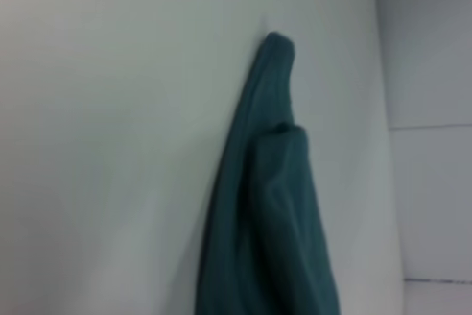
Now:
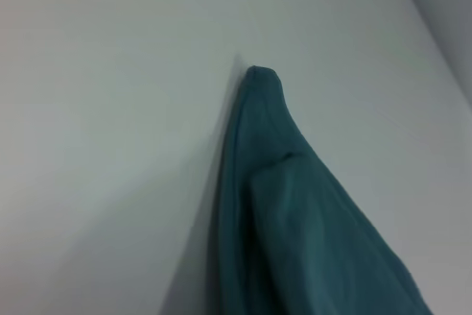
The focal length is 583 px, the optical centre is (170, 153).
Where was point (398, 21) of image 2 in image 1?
out of view
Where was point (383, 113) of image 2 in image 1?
[320, 19]
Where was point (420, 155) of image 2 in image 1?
[336, 80]
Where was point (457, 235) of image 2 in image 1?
[341, 168]
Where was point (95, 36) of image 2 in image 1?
out of view
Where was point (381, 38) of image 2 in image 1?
out of view
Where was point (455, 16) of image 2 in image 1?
out of view
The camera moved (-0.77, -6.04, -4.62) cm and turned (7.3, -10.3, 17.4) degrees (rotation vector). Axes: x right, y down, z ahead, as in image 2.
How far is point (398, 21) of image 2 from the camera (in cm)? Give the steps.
In image 1: out of view, so can't triangulate
Depth ≈ 72.7 cm
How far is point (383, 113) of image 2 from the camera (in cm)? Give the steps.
In image 1: (320, 19)
Lens distortion: small
Corrected for the turn = (320, 19) rotated by (-7.3, 10.3, -17.4) degrees = (393, 33)
Shift in y = 33 − 113 = -80 px
Pixels from centre = 33 − 153 = -120 px
Depth = (focal length × move down − pixels from centre × move ahead) / shift = (583 × (-6.04) − (-120) × (-4.62)) / (-80) = (-3521.32 − 554.4) / (-80) = -4075.72 / (-80) = 50.9 cm
